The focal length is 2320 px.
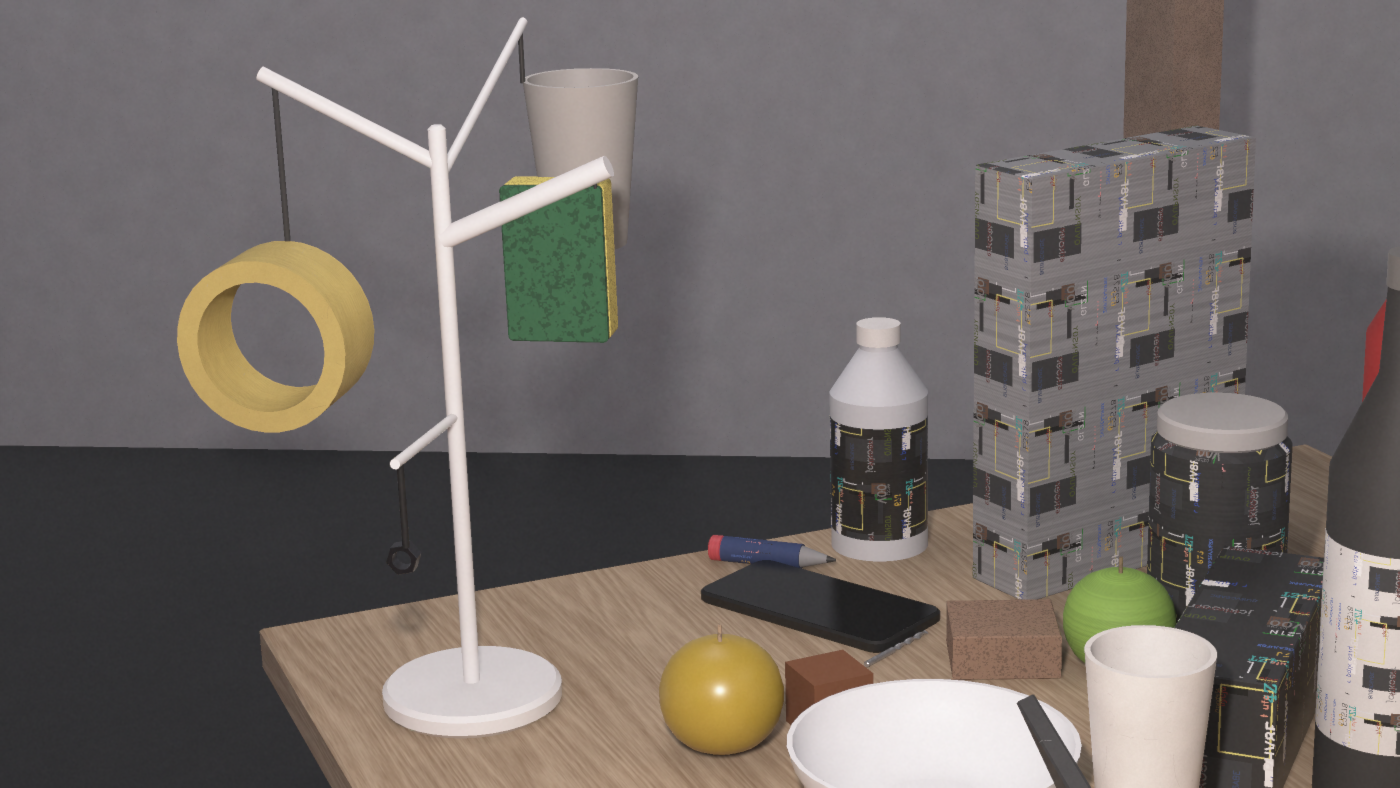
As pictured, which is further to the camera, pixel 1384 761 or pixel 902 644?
pixel 902 644

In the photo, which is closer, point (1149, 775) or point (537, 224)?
point (1149, 775)

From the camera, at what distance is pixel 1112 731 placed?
1.16 m

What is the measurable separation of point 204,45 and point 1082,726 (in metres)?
3.10

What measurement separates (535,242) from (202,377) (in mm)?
206

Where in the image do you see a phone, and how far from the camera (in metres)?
(821, 605), 1.510 metres

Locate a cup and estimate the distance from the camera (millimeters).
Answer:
(585, 127), 1451 millimeters

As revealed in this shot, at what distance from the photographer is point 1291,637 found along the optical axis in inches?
50.04

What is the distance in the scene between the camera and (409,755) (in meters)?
1.34

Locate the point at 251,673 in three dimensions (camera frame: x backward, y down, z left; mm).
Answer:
(-3372, 406, 651)

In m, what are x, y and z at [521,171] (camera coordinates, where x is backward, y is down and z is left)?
(-4.123, -0.395, 0.317)

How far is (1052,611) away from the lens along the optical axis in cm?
143.8

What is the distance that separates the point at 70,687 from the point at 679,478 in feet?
3.94

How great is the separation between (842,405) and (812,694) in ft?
1.01

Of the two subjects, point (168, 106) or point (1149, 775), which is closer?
point (1149, 775)

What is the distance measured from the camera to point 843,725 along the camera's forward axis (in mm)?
1296

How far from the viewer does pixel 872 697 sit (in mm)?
1308

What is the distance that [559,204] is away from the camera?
1.30 metres

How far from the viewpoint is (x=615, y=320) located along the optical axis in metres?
1.33
